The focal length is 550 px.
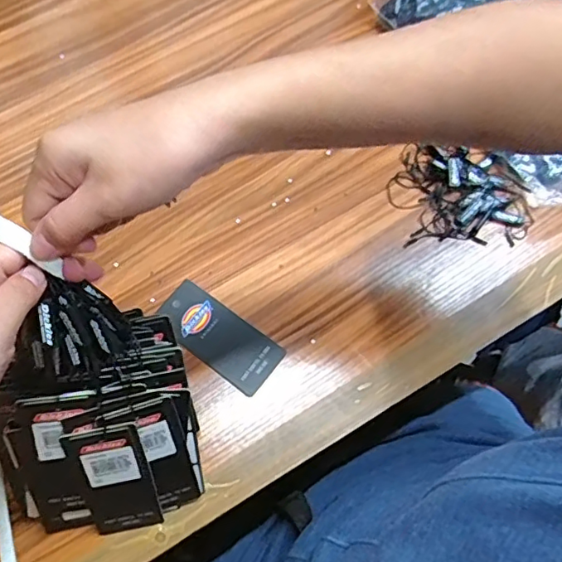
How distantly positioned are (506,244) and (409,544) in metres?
0.31

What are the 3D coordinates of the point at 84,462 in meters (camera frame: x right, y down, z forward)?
(-0.129, 0.119, 0.340)

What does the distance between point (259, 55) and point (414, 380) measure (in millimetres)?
374

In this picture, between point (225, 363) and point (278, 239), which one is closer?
point (225, 363)

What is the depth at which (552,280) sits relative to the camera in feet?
1.65

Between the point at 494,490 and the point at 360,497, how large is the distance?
173 millimetres

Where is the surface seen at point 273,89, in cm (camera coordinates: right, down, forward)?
(-0.4, -8.4, 25.8)

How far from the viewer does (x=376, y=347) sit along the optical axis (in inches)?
18.26

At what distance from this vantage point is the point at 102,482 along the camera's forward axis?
351 millimetres

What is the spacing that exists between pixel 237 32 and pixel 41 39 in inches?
8.13

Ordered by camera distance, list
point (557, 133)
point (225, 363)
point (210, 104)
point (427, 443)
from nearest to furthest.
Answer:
point (210, 104), point (557, 133), point (225, 363), point (427, 443)

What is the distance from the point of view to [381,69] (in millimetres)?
271

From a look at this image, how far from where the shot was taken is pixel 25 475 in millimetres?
338

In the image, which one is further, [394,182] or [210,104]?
[394,182]

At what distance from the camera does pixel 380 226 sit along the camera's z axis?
513 millimetres

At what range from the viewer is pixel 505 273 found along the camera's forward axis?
50.3cm

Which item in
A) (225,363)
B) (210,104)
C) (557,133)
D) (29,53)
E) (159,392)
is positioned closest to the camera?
(210,104)

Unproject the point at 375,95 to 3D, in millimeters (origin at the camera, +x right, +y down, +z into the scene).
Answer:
(43, -85, 273)

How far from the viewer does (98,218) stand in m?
0.26

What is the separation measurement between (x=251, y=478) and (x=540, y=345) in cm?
118.5

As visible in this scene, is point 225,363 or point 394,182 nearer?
point 225,363

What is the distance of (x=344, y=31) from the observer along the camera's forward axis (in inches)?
24.23

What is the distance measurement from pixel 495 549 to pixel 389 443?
0.26 metres
